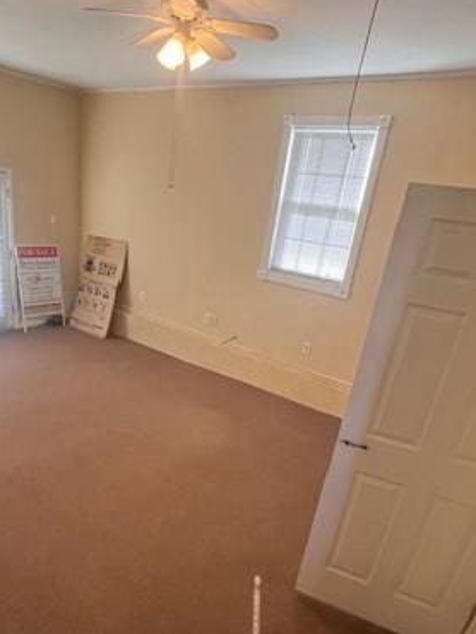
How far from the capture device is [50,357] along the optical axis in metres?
4.67

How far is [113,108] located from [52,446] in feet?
13.6

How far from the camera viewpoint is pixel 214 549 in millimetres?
2337

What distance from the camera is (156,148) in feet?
16.7

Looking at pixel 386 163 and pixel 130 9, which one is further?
pixel 386 163

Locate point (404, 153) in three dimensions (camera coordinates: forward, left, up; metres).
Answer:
(3.83, -1.29, 1.25)

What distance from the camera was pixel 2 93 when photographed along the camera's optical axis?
15.7ft

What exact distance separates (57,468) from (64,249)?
148 inches

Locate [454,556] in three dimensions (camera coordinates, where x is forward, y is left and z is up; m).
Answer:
(1.88, -0.94, -1.06)

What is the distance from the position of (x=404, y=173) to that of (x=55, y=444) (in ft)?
11.5

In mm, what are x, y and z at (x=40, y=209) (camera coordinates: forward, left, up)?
(5438, 2549, 1316)

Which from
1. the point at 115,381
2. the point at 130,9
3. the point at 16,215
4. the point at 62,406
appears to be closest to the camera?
the point at 130,9

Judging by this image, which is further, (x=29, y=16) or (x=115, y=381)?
(x=115, y=381)

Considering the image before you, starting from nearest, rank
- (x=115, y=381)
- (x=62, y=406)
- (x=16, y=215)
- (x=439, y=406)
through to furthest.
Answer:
(x=439, y=406), (x=62, y=406), (x=115, y=381), (x=16, y=215)

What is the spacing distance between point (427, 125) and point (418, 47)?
2.25ft

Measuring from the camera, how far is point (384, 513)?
1.97m

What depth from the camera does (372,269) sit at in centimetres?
403

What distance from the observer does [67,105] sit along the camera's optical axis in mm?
5503

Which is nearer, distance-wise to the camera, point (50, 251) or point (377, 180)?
point (377, 180)

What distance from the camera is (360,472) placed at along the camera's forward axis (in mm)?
1967

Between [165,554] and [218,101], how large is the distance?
13.7ft

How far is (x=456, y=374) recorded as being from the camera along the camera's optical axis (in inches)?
70.5

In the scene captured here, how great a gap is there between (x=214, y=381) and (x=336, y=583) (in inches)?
110
